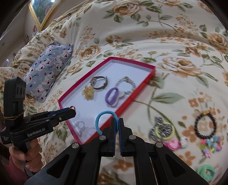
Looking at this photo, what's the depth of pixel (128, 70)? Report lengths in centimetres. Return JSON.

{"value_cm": 29}

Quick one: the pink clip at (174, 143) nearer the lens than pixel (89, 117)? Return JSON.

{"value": true}

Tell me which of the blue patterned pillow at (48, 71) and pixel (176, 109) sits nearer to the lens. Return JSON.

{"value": "pixel (176, 109)"}

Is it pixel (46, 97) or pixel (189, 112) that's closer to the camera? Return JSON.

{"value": "pixel (189, 112)"}

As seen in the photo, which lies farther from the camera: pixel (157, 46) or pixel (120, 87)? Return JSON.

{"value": "pixel (157, 46)"}

